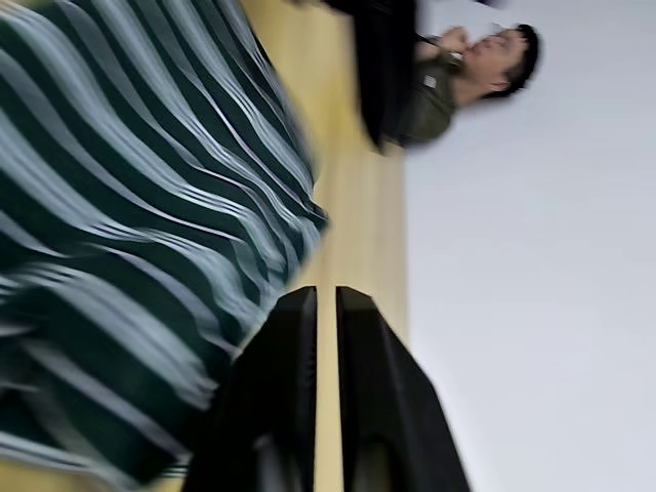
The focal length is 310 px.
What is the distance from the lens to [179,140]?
0.18 metres

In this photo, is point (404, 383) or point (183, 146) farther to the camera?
point (183, 146)

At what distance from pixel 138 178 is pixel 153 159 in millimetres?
15

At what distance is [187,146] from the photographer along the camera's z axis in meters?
0.19

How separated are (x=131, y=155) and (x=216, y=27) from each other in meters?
0.13

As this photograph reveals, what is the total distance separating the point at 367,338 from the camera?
0.07m

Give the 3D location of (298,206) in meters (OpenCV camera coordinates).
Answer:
(-0.027, -0.052, 0.288)

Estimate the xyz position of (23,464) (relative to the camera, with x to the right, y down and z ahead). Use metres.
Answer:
(-0.112, 0.075, 0.111)

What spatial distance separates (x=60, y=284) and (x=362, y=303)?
120 millimetres

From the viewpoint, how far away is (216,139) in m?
0.21

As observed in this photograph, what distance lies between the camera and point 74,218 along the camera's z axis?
5.26 inches

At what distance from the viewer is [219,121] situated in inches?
8.36

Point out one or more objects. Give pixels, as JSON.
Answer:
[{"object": "cloth", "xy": [133, 235]}]

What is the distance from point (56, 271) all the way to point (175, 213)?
6.0 centimetres

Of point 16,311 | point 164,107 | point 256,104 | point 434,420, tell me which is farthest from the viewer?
point 256,104

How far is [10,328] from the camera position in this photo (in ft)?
0.35

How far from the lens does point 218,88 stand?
0.700 ft

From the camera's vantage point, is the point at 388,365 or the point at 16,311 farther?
the point at 16,311
